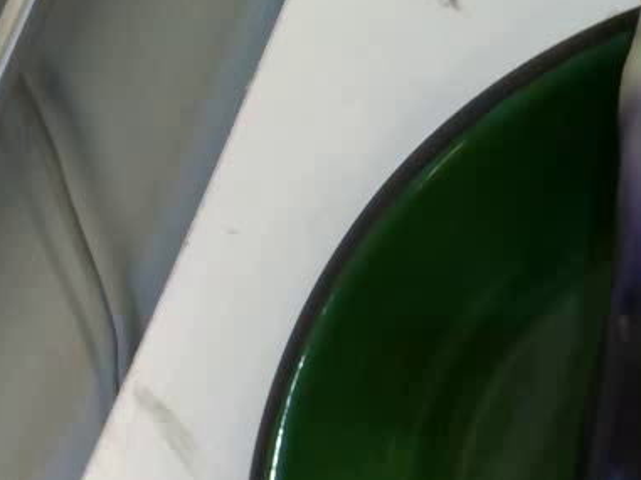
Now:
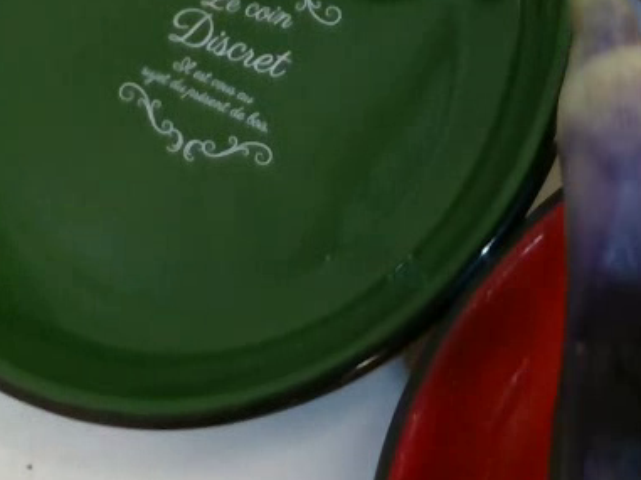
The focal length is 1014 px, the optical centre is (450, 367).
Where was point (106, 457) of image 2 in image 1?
out of view
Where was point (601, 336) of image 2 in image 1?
moved
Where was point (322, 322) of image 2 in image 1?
out of view
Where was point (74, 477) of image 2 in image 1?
out of view
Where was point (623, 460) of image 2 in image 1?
moved
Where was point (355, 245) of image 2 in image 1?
out of view
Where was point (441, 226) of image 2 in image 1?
out of view
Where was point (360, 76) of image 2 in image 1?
out of view
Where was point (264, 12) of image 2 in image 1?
out of view
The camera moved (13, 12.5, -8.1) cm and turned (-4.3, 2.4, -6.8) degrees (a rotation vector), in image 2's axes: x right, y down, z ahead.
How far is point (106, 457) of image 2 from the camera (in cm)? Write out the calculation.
Match in image 1: out of view, so can't triangulate
Depth ≈ 30.3 cm
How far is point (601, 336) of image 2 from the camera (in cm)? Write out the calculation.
Match in image 1: it moved, so can't triangulate
Depth ≈ 16.0 cm
